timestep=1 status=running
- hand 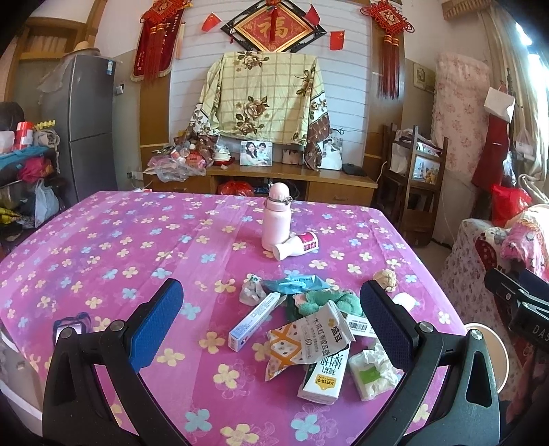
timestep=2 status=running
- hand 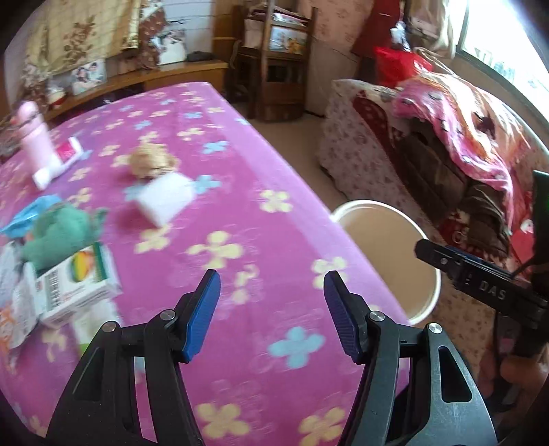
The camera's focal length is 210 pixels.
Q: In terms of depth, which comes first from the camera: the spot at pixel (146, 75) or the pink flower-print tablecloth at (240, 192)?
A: That would be the pink flower-print tablecloth at (240, 192).
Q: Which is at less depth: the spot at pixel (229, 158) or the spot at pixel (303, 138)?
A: The spot at pixel (229, 158) is in front.
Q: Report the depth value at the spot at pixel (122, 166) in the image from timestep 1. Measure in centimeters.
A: The spot at pixel (122, 166) in the image from timestep 1 sits about 175.7 cm away.
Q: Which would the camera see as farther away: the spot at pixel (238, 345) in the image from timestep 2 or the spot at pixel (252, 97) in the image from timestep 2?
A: The spot at pixel (252, 97) in the image from timestep 2 sits farther back.
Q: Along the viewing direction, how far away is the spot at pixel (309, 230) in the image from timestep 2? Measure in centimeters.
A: 23.4 cm.
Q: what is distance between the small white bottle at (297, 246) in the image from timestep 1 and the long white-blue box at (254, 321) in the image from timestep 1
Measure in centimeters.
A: Estimated: 24.4 cm.
